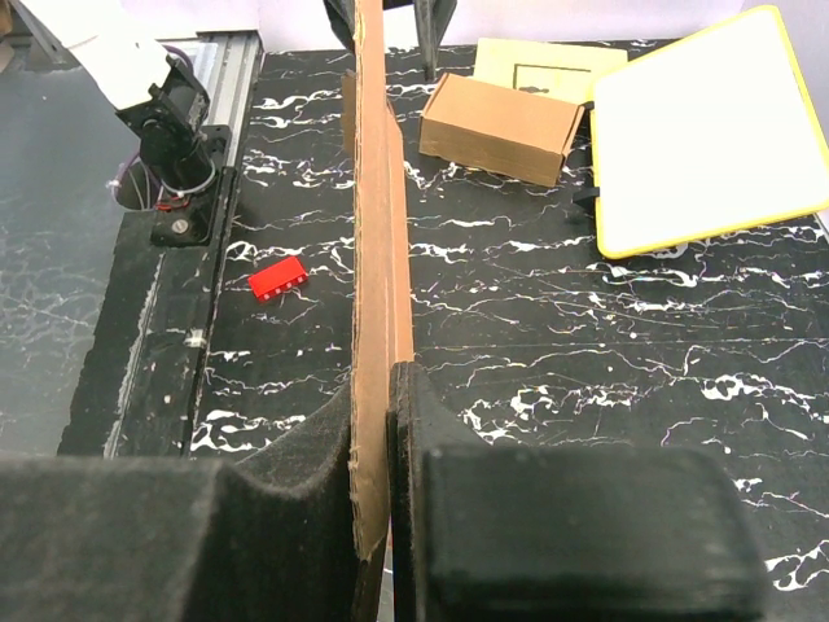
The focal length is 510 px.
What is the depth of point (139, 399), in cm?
50.7
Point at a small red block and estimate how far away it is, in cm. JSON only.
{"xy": [286, 272], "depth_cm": 56.0}
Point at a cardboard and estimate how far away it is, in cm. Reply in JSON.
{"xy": [485, 126], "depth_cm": 61.1}
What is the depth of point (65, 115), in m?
0.714
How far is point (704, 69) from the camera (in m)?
0.585
